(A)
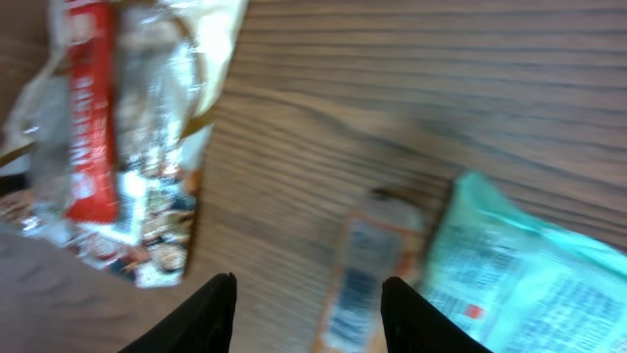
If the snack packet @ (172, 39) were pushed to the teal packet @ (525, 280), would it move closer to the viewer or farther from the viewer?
closer
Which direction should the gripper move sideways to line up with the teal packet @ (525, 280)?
right
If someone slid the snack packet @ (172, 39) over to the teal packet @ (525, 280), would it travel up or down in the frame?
down
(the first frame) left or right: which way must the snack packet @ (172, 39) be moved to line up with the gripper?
right
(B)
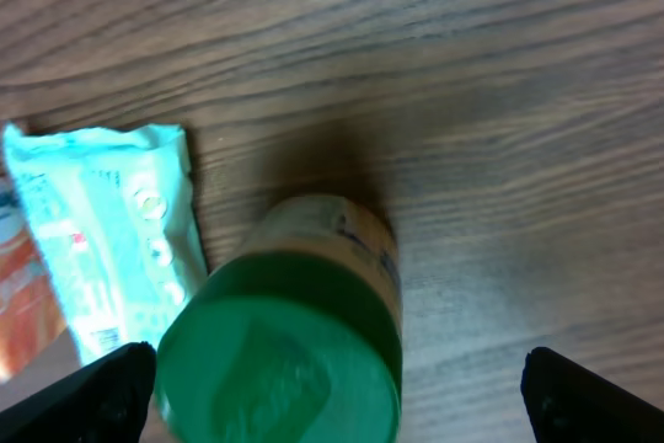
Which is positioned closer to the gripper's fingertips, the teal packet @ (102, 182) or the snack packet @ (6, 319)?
the teal packet
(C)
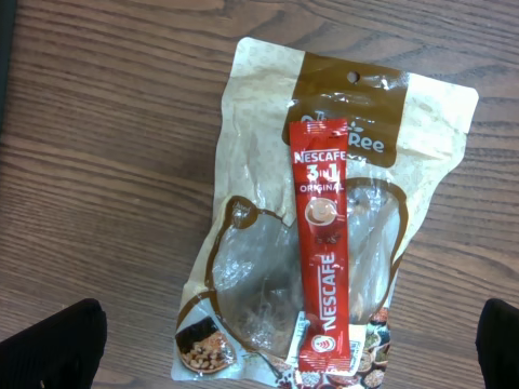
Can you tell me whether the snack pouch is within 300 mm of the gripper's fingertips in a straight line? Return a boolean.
true
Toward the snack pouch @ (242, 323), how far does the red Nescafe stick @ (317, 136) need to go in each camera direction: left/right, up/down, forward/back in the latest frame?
left by 46 mm, down by 117 mm and forward by 26 mm
